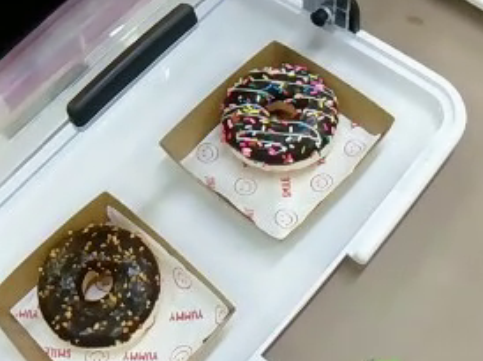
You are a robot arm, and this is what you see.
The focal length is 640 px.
<question>Please work out how wide the chocolate donut at [92, 252] is. Give it in cm. Roughly is fine.</question>
<answer>Side to side, the width of the chocolate donut at [92, 252] is about 9 cm.</answer>
<question>If I'm looking through this camera, how far away is the chocolate donut at [92, 252], in cm? Roughly is fine.</question>
<answer>The distance between the lens and the chocolate donut at [92, 252] is 47 cm.</answer>
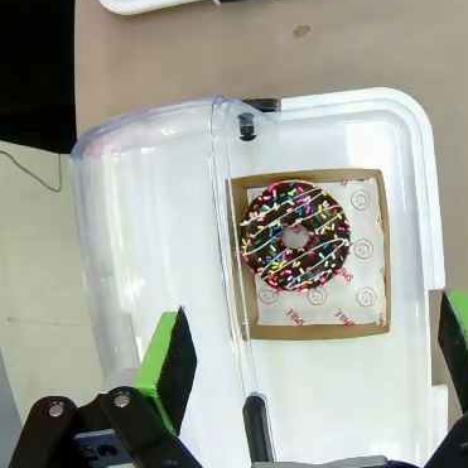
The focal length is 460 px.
<question>If I'm looking through this camera, how far away is the chocolate donut at [293, 203], in cm? Roughly is fine.</question>
<answer>The distance between the lens and the chocolate donut at [293, 203] is 37 cm.</answer>
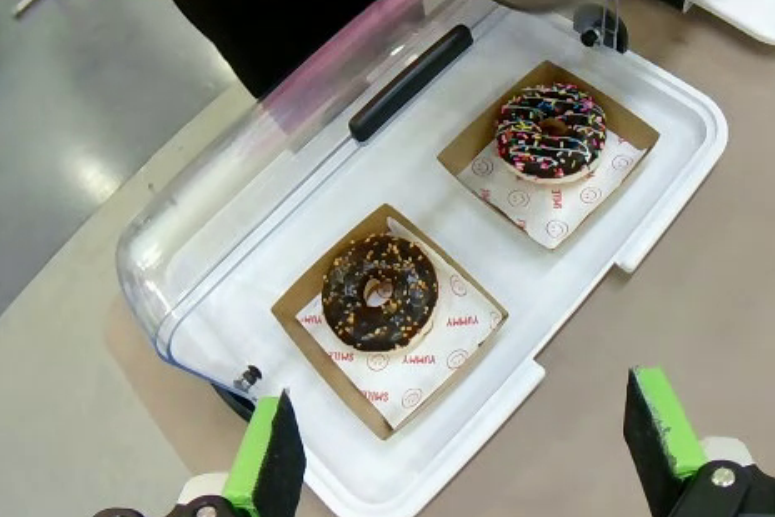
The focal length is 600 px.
<question>If I'm looking through this camera, how far away is the chocolate donut at [380, 261], in cm? Roughly is fine.</question>
<answer>The distance between the lens and the chocolate donut at [380, 261] is 47 cm.</answer>
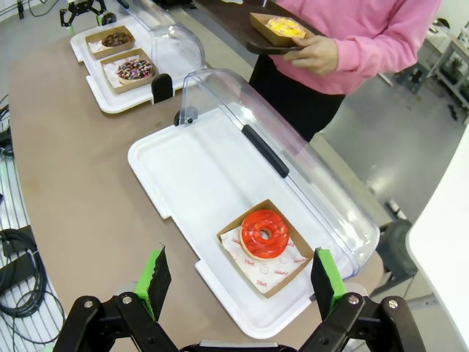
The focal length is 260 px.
<question>If I'm looking through this camera, how far away is the brown box at [303, 247], in cm? Roughly is fine.</question>
<answer>The distance between the lens and the brown box at [303, 247] is 48 cm.</answer>
